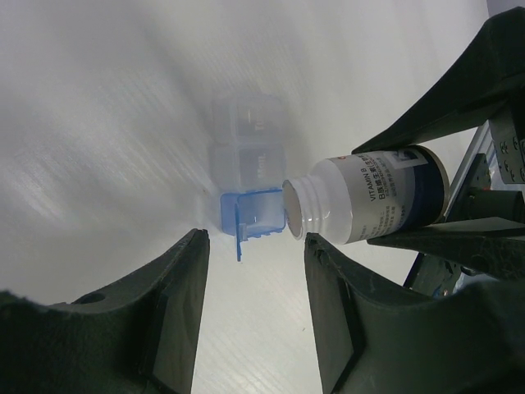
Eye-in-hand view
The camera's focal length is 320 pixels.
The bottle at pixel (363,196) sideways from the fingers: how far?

right: 5.5 cm

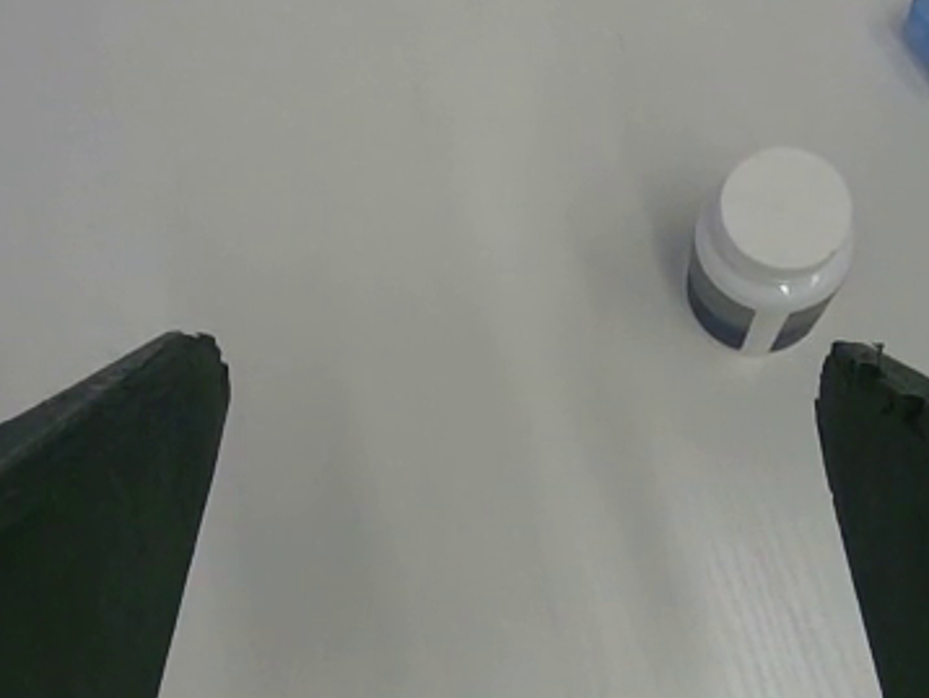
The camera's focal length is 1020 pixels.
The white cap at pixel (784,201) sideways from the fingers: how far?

right: 7.5 cm

